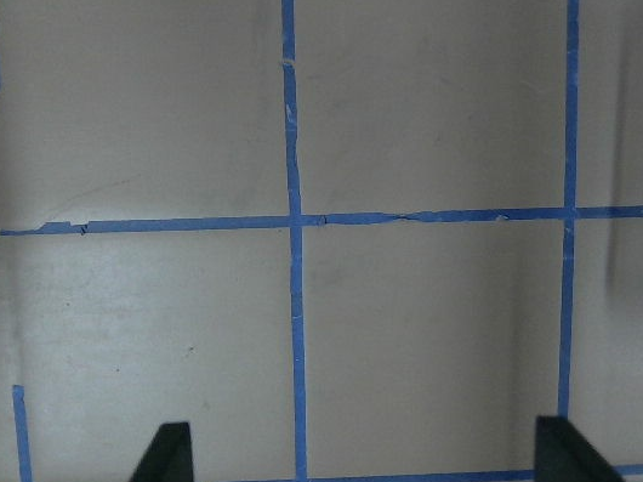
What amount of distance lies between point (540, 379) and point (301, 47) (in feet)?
1.17

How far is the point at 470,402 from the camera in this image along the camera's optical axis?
0.51 metres

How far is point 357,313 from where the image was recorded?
49.5cm

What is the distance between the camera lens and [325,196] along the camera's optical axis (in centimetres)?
47.9

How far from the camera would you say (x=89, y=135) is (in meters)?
0.47

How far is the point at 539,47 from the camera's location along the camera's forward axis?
467mm

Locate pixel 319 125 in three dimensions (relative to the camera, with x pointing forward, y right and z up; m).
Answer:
(0.471, -0.002, 0.097)

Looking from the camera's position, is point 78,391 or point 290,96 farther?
point 78,391

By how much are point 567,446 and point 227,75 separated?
1.324 ft

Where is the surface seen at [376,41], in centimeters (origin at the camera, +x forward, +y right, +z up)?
(46.3, 4.6, 16.4)

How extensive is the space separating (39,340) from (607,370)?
50.2cm

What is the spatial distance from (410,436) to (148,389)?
237mm

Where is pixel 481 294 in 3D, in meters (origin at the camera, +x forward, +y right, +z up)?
(0.495, 0.139, -0.047)

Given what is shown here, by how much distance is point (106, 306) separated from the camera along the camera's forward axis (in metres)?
0.49

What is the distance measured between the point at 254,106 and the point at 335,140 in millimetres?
73

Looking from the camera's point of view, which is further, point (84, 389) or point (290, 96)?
point (84, 389)

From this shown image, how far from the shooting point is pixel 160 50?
1.504 feet

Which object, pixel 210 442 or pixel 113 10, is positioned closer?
pixel 113 10

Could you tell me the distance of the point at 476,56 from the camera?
46.7 centimetres

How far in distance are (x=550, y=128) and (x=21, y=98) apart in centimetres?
44.2

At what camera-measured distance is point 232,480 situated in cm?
51.3
